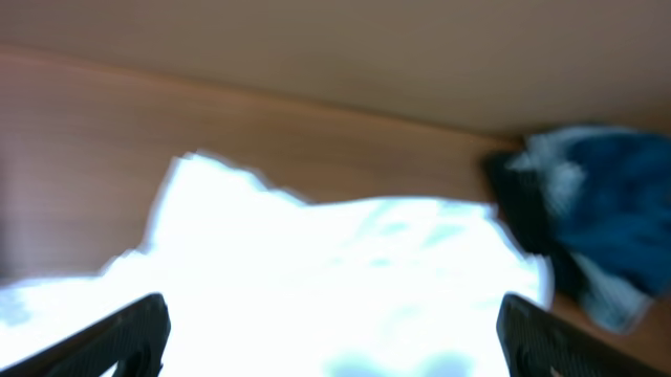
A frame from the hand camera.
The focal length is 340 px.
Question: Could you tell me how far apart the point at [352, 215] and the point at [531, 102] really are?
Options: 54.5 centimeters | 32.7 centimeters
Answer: 32.7 centimeters

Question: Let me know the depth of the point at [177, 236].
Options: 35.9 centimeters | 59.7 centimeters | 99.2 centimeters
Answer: 35.9 centimeters

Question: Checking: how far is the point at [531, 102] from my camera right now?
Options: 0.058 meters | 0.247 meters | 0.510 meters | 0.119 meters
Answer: 0.510 meters

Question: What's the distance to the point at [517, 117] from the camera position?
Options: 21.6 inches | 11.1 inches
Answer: 21.6 inches

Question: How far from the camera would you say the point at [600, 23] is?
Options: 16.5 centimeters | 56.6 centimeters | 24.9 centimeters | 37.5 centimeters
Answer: 37.5 centimeters

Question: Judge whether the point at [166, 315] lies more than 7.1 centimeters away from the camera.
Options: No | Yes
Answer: Yes

